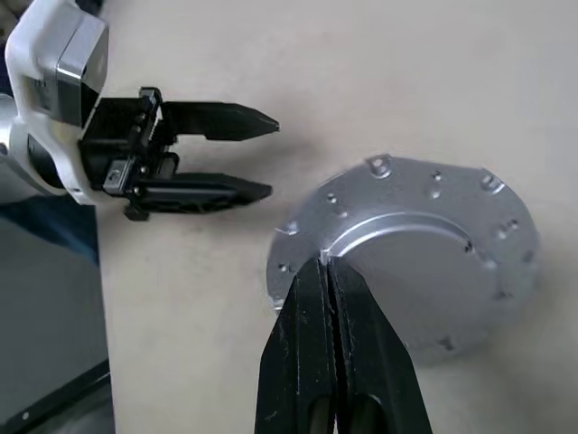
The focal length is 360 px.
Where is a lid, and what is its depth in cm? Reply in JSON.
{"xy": [416, 261], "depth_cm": 10.0}
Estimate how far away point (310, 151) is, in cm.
27.3
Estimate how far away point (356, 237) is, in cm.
10.0
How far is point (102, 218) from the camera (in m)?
0.32
